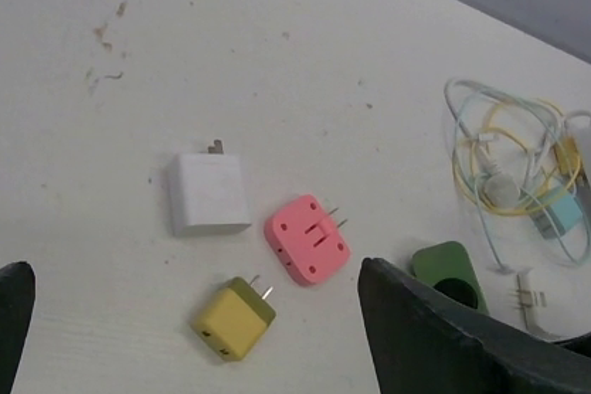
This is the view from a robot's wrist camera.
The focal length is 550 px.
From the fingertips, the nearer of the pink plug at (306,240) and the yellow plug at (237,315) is the yellow plug.
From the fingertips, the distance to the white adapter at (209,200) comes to 24.9 centimetres.
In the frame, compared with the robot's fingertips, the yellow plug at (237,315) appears lower.
